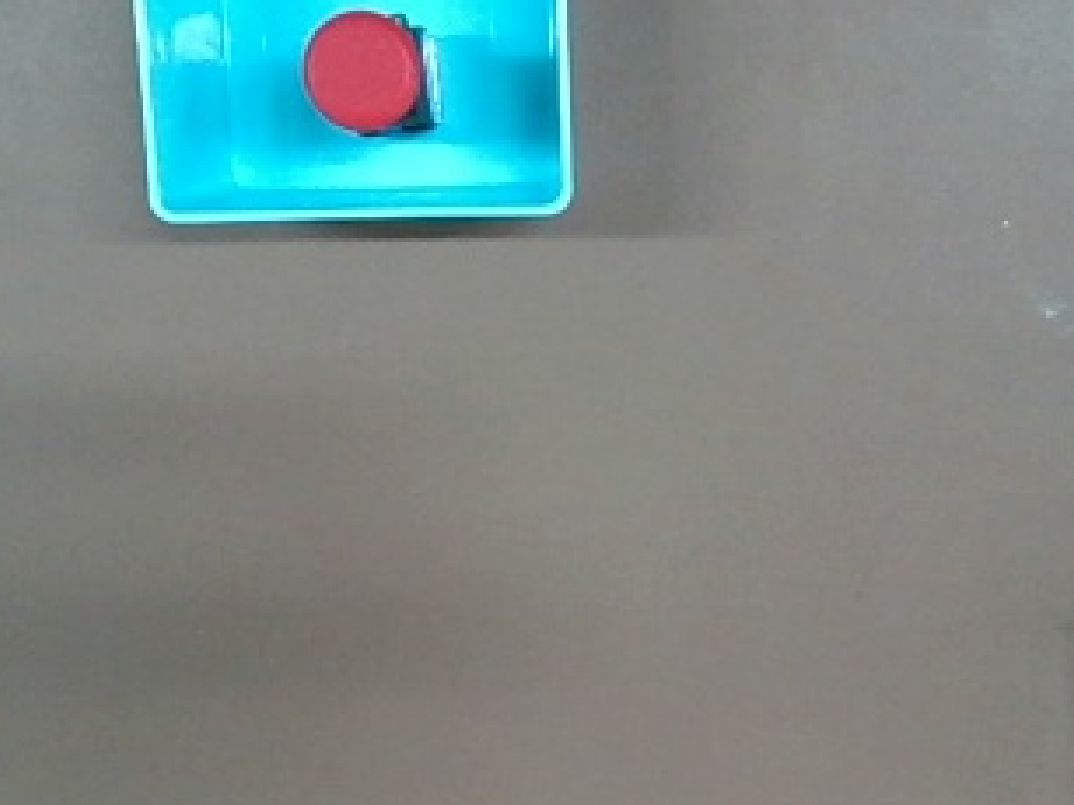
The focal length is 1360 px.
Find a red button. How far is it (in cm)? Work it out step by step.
Location: (362, 64)
Opposite edges: (363, 12), (363, 131)
Size in the image = 131 − 12 = 119 px
Physical size ≈ 3.8 cm
Distance = focal length × physical size / size in the image = 1360 × 3.8 / 119 = 43.4 cm
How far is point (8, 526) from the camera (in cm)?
56.0
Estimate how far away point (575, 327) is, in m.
0.534
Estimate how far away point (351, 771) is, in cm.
57.7
